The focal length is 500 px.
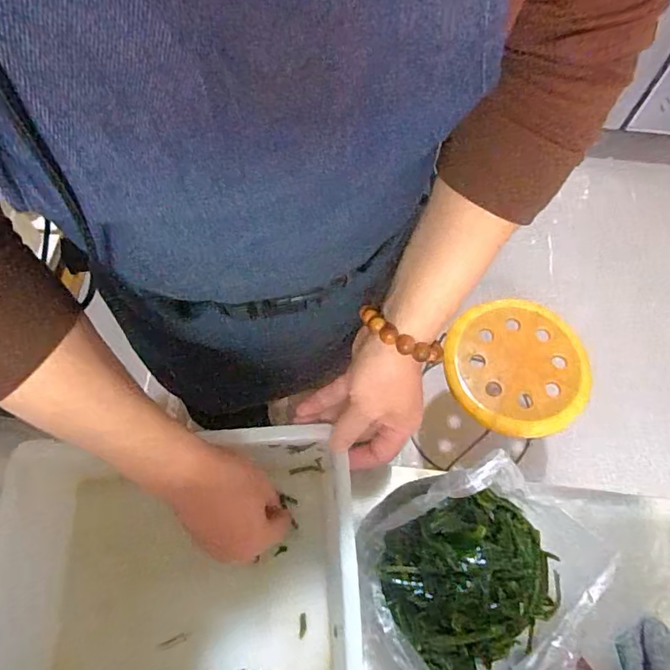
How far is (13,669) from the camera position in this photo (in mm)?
429

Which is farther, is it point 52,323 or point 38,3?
point 52,323

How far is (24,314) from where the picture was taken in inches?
13.08

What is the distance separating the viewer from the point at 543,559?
0.48 meters

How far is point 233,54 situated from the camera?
207 millimetres

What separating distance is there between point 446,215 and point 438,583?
0.31 metres

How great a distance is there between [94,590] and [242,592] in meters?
0.15

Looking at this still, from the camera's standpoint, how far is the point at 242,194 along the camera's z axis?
269mm

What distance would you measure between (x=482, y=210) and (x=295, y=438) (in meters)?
0.26

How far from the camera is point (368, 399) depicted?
0.42m

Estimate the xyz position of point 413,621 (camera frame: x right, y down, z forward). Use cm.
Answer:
(6.9, 25.3, 44.9)

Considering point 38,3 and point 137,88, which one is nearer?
point 38,3

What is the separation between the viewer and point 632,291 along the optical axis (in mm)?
1743

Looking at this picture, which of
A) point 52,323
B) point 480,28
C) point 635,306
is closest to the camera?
point 480,28

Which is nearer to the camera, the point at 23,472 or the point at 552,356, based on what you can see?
the point at 23,472

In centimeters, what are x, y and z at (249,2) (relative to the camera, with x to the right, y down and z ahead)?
(-3.3, -12.7, 19.1)

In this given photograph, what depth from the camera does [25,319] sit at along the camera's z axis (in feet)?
1.09

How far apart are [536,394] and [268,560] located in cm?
65.4

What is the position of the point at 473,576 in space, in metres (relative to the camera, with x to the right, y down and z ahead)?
(0.114, 0.199, 0.420)

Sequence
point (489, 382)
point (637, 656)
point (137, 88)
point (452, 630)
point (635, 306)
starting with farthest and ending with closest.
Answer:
1. point (635, 306)
2. point (489, 382)
3. point (637, 656)
4. point (452, 630)
5. point (137, 88)

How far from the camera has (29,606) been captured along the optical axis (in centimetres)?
45.9

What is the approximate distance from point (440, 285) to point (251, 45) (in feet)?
0.76

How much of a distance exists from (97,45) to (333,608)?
482 mm
